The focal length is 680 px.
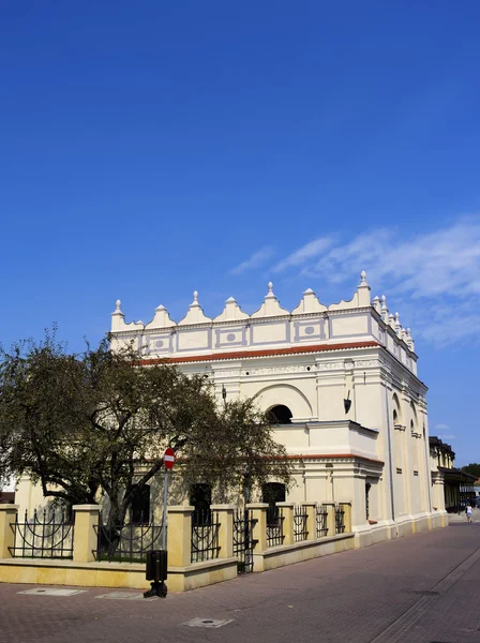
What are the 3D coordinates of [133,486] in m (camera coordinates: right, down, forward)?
(-3.61, 5.56, 23.17)

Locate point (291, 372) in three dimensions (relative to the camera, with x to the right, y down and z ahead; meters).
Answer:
(2.71, 2.66, 35.78)

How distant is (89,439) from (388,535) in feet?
59.6

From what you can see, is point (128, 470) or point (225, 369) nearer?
point (128, 470)

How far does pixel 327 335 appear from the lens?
117 feet

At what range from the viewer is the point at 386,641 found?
10.3 m

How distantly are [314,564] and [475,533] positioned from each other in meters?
21.3

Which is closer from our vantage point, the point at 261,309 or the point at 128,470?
the point at 128,470

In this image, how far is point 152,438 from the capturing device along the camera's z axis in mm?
23797

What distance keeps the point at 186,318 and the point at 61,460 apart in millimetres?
18047

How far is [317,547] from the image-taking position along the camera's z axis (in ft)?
78.3

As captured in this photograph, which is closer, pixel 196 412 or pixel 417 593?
pixel 417 593

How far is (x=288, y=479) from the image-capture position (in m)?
26.5

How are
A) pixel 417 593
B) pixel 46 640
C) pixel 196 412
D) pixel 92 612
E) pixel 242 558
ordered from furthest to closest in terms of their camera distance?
1. pixel 196 412
2. pixel 242 558
3. pixel 417 593
4. pixel 92 612
5. pixel 46 640

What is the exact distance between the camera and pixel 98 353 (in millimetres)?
23219

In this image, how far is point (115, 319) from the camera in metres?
40.5

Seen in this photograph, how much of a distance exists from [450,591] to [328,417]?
18619 mm

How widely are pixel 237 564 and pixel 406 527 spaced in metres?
21.5

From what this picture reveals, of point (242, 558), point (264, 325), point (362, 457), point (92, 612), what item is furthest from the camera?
point (264, 325)

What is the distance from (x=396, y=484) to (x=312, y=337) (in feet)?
30.7

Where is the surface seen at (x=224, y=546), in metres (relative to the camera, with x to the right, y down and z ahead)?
(-0.40, 5.71, 17.42)

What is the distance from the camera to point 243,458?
23.7 meters

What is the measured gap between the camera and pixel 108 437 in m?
21.4
